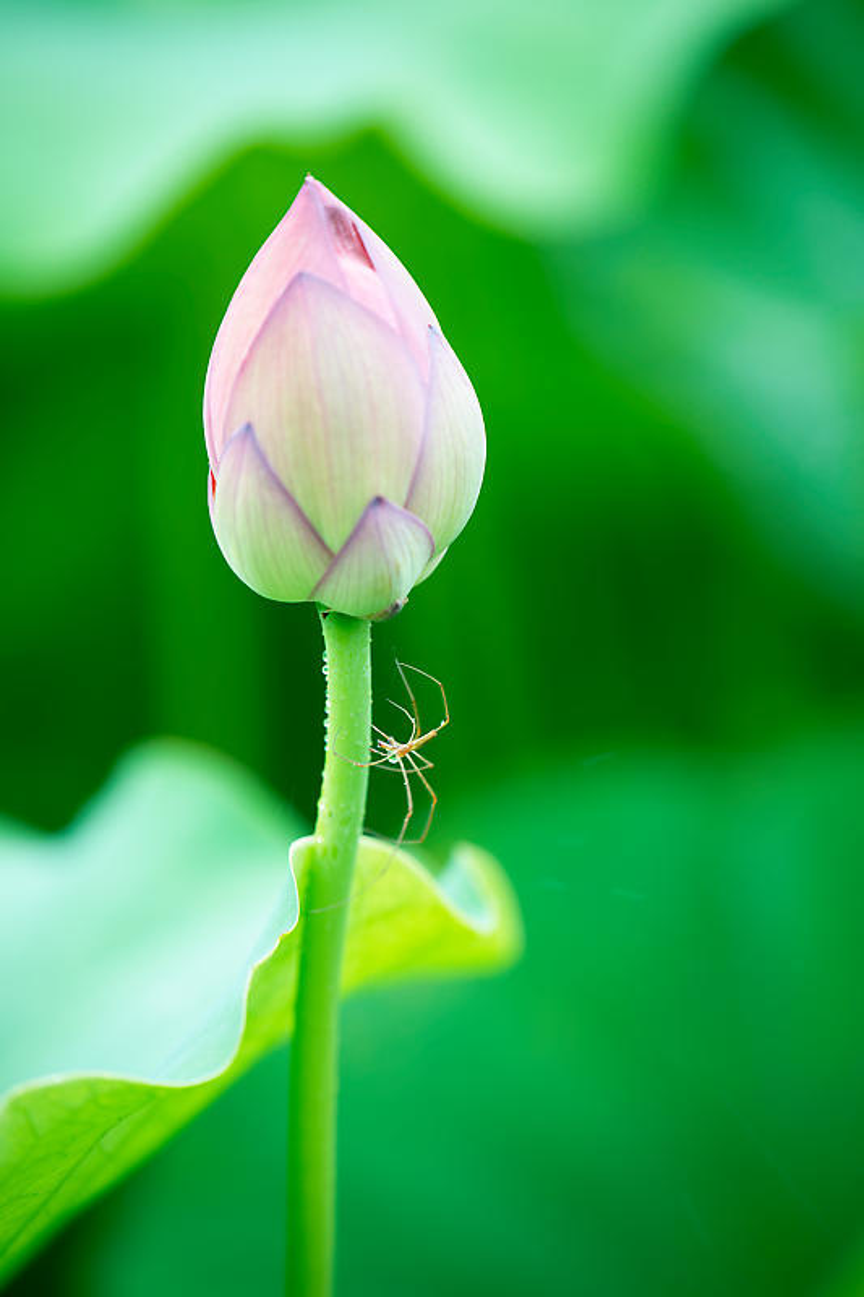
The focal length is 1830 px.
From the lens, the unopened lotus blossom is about 0.371 metres away.
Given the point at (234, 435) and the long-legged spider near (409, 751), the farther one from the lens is the long-legged spider near (409, 751).
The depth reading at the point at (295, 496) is 0.377 metres.
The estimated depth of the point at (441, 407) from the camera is 0.381 metres.
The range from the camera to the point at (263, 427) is 0.374 metres.
